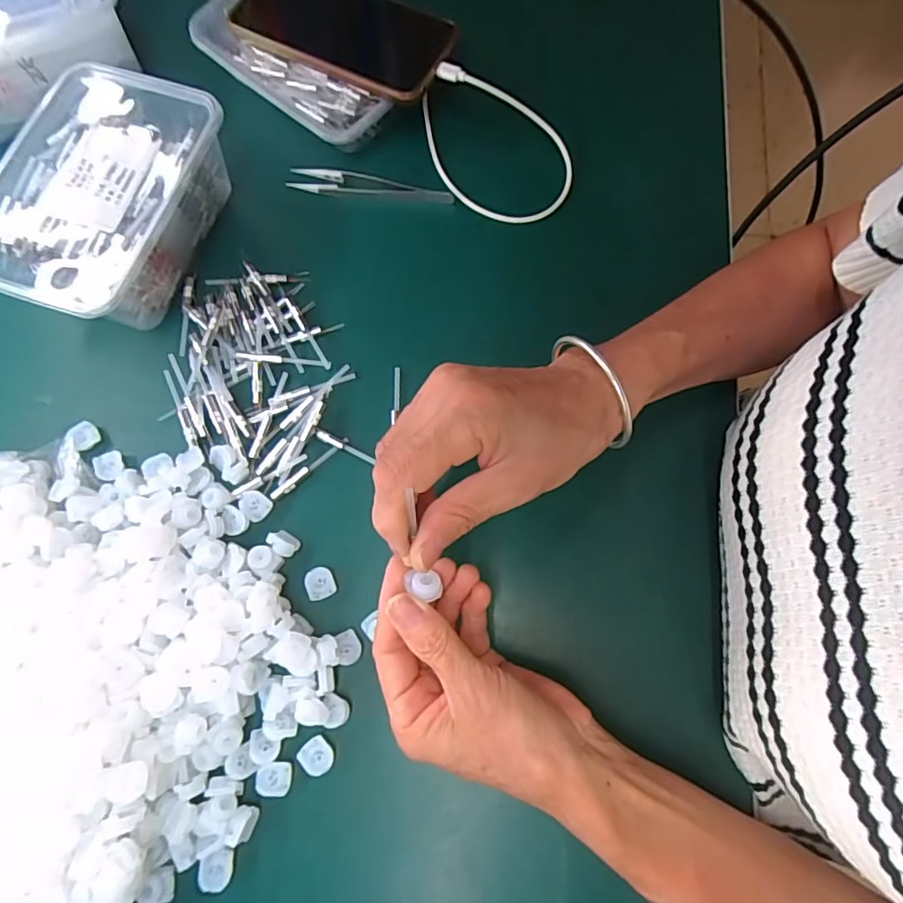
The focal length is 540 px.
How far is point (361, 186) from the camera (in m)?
0.40
